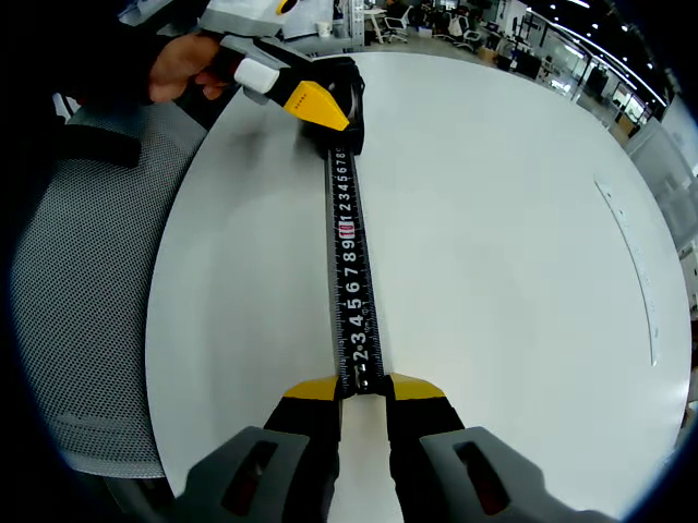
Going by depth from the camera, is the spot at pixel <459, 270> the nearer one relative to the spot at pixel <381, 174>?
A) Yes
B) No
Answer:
A
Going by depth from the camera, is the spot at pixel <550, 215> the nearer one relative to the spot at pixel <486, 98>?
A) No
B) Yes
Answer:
B
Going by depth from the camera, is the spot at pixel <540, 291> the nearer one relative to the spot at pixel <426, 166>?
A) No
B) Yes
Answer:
B
